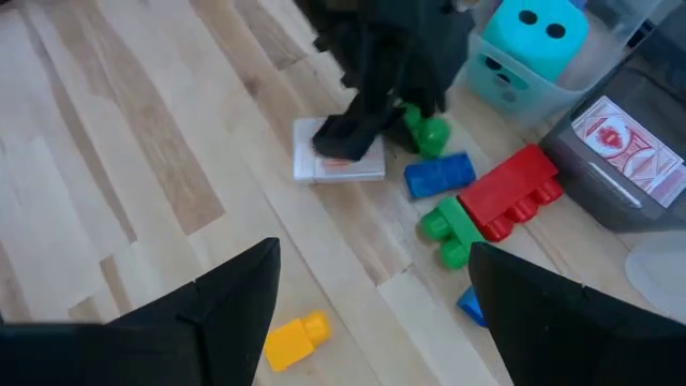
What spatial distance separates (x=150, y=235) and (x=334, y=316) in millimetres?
205

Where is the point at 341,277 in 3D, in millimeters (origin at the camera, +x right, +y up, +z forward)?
(-2, -80, 339)

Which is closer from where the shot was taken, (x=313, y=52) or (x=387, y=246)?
(x=387, y=246)

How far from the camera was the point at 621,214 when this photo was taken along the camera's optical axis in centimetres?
31.6

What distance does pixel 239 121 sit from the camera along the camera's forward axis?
0.39 meters

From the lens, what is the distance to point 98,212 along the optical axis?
36.3cm

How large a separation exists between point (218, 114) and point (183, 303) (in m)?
0.36

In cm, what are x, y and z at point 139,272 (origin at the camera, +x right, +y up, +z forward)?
(-20.3, -7.8, 34.4)

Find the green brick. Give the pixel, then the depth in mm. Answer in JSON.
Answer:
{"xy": [430, 135], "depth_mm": 345}

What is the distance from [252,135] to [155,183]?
0.11 m

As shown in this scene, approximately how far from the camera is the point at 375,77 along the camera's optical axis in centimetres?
26.7

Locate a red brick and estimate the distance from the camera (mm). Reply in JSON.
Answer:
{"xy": [509, 193], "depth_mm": 326}

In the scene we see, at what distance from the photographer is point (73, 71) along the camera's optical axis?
0.41 m

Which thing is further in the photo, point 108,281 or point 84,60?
point 84,60

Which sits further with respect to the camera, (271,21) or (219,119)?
(271,21)

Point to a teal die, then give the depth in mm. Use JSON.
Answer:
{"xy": [536, 31], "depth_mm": 313}

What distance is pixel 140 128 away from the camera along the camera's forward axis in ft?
1.28

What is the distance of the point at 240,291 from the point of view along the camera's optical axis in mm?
74

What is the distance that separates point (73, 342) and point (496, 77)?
38.0 centimetres

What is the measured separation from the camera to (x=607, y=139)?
12.86 inches

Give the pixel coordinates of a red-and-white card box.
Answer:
(338, 165)
